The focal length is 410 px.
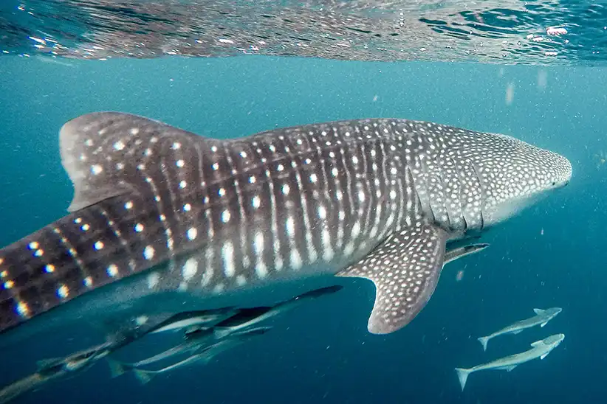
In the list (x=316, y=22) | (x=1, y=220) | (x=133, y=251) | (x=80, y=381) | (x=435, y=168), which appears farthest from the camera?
(x=1, y=220)

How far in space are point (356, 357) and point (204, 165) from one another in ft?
31.4

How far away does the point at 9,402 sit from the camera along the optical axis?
3.64 meters

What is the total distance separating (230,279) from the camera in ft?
14.0

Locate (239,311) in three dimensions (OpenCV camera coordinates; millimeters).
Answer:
(-709, 1217, 4516)

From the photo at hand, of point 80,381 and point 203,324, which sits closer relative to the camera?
point 203,324

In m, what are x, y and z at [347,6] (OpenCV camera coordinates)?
(1.25, -5.56, 11.53)

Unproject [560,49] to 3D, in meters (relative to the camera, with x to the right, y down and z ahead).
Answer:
(11.30, -6.71, 17.91)

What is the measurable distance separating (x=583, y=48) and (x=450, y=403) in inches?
605

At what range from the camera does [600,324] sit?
54.6 feet

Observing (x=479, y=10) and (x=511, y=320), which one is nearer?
(x=479, y=10)

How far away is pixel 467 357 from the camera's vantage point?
41.4 ft

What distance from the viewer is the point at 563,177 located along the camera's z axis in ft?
19.0

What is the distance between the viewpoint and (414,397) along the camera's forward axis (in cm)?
1175

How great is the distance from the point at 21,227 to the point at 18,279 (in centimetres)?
2267

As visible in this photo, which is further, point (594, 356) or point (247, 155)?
point (594, 356)

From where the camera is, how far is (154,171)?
398 centimetres

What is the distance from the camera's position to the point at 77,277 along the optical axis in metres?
3.45

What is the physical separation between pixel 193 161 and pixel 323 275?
1.99 meters

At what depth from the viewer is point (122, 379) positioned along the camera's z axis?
11227 millimetres

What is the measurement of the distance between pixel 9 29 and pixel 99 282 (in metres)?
17.4

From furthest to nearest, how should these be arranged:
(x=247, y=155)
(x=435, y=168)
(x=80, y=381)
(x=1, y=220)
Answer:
1. (x=1, y=220)
2. (x=80, y=381)
3. (x=435, y=168)
4. (x=247, y=155)

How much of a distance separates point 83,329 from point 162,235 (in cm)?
116
